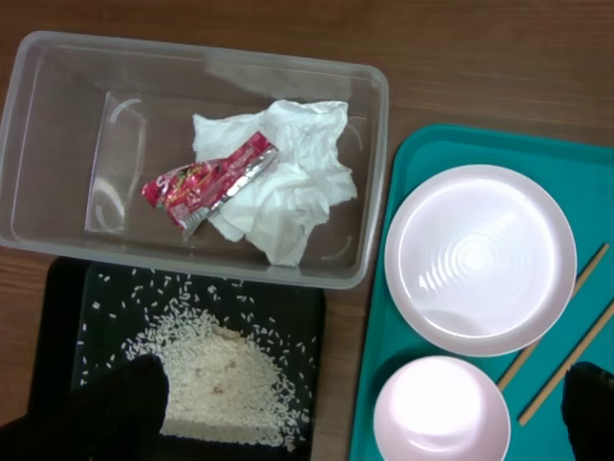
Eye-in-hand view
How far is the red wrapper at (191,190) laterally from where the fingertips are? That's 6.8 in to the left.
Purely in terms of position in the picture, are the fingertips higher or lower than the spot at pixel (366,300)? In the picture, the fingertips appear lower than the spot at pixel (366,300).
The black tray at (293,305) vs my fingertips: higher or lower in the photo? The black tray at (293,305) is higher in the photo.
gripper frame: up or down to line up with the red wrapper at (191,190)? It's down.
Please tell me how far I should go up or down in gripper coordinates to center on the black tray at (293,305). You'd move 7.2 in down.
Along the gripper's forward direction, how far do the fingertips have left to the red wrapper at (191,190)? I'd say 12.2 in.
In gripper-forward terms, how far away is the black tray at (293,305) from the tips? 10.9 in from the fingertips.
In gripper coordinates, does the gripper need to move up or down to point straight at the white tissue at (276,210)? Shift down.
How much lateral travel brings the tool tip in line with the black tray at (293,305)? Looks like 3.0 in to the left.
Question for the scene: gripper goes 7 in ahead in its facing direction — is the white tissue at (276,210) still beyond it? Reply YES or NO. YES
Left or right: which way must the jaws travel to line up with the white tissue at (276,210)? Pretty sure it's left.
